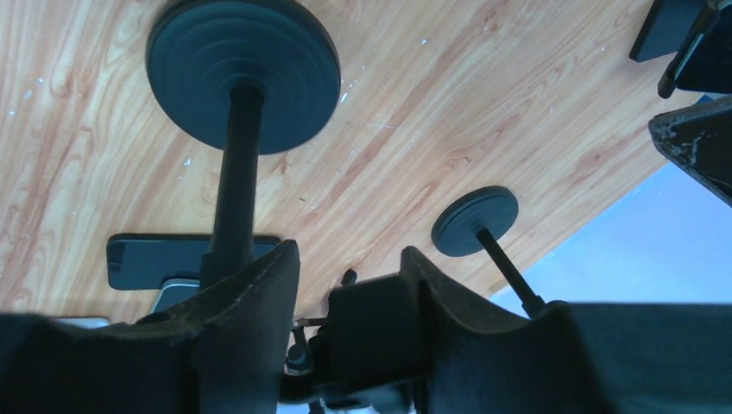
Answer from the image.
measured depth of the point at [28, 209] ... 258mm
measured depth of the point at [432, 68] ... 286mm
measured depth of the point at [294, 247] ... 147mm
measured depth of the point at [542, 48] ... 308mm
